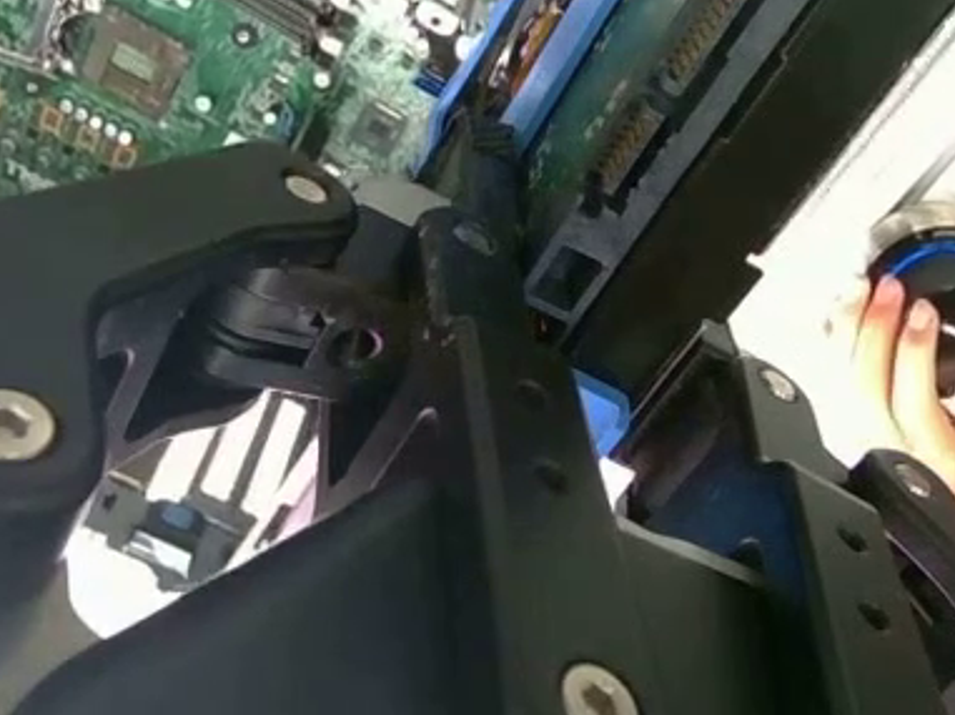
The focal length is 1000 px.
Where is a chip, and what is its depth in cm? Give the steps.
Pixel: (139, 63)
Edges: (93, 41), (178, 83)
Apparent span = sqrt((178 - 93)**2 + (83 - 41)**2) = 95 px
Actual span ~ 4.1 cm
Depth = focal length * actual span / apparent span = 1000 * 4.1 / 95 = 43.2 cm
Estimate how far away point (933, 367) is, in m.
0.457
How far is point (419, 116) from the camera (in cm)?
45.5
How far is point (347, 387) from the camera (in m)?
0.106
